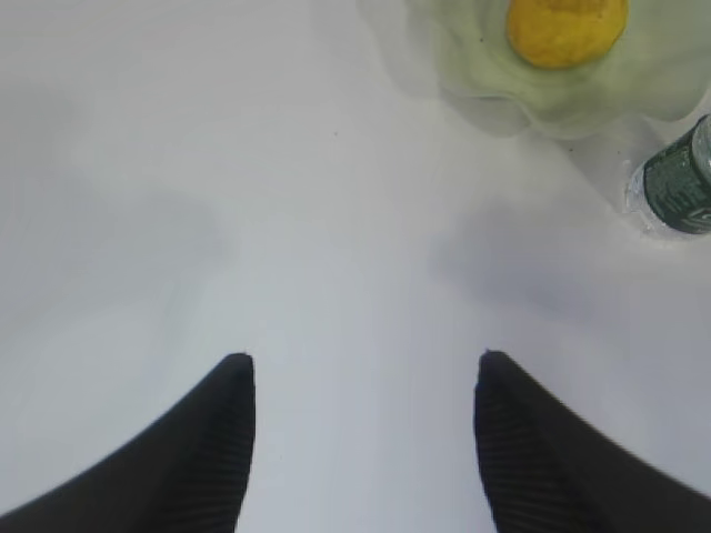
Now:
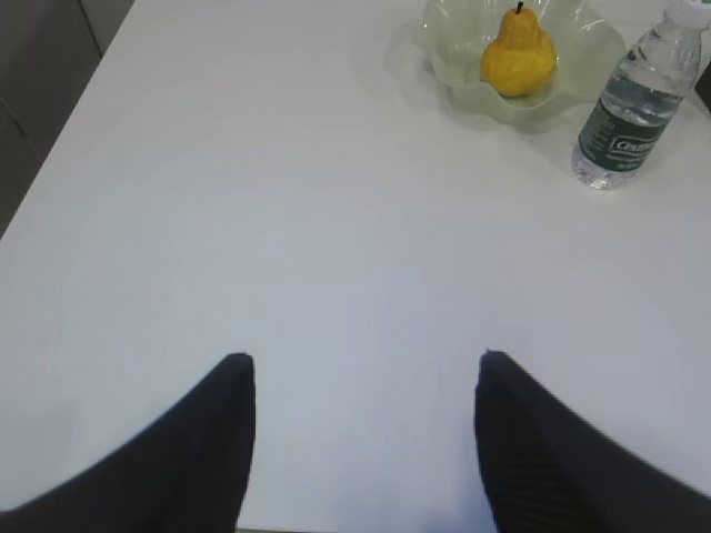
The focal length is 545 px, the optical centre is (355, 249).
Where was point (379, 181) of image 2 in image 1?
[347, 240]
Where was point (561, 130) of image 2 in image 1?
[617, 129]
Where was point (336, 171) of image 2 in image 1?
[285, 224]
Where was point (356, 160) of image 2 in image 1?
[314, 201]
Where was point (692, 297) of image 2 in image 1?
out of view
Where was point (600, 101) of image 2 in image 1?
[689, 149]
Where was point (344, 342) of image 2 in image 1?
[297, 519]
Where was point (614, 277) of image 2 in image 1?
[662, 397]
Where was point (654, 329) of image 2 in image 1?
[703, 479]
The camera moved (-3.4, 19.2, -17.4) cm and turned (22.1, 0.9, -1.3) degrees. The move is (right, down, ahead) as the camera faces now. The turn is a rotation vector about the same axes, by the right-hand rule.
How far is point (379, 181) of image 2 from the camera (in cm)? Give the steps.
In image 1: (347, 240)
Lens distortion: small
With the camera's turn undone = (347, 240) rotated by (-22.1, -0.9, 1.3) degrees = (335, 460)
Disparity in y = 460 - 181 = 279 px
Pixels from centre = 460 - 249 = 211 px
Depth = (focal length * move down - pixels from centre * move ahead) / disparity = (545 * 19.2 - 211 * (-17.4)) / 279 = (10464 - (-3671.4)) / 279 = 14135.4 / 279 = 50.7 cm
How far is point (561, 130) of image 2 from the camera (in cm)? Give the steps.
In image 1: (617, 129)
Lens distortion: small
With the camera's turn undone = (617, 129) rotated by (-22.1, -0.9, 1.3) degrees = (605, 348)
Disparity in y = 348 - 130 = 218 px
Pixels from centre = 348 - 249 = 99 px
Depth = (focal length * move down - pixels from centre * move ahead) / disparity = (545 * 19.2 - 99 * (-17.4)) / 218 = (10464 - (-1722.6)) / 218 = 12186.6 / 218 = 55.9 cm
